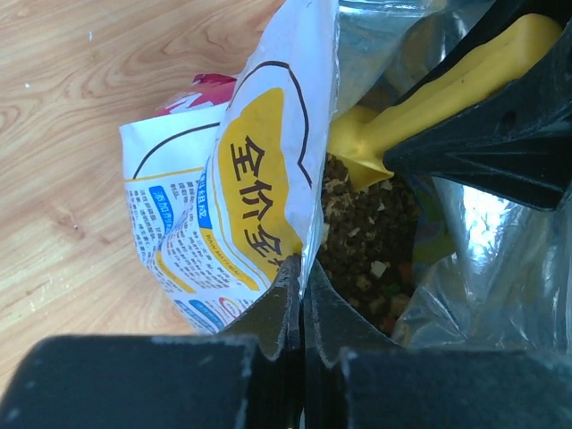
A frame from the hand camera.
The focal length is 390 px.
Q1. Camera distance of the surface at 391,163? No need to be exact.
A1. 18 cm

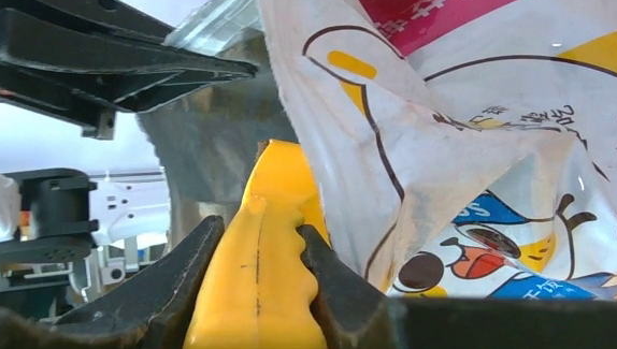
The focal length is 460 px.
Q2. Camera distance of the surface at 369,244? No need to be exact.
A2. 12 cm

